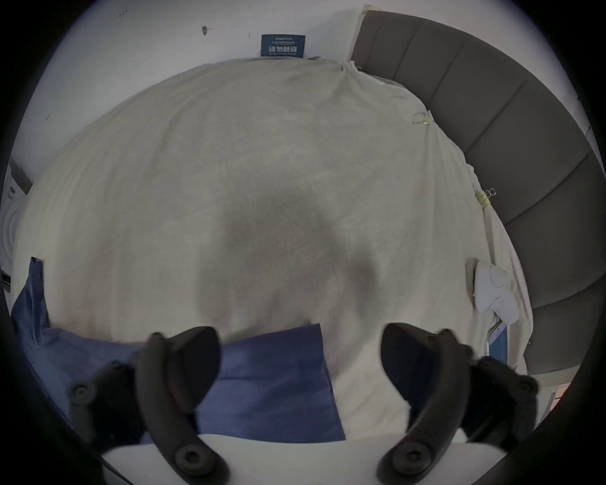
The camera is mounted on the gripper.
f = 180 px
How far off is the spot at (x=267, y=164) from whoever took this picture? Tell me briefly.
I'd estimate 17.4cm.
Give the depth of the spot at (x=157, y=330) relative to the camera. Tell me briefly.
Roughly 10.7cm.
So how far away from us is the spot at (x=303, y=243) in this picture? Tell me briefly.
Somewhere near 14.7cm.
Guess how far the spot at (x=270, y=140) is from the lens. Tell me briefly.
18.9cm, roughly.
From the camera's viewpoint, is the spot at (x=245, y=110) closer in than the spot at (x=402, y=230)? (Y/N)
N
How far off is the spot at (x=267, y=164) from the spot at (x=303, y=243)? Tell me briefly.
Approximately 9.6cm.
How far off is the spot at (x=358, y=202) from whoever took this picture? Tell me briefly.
About 16.6cm from the camera.
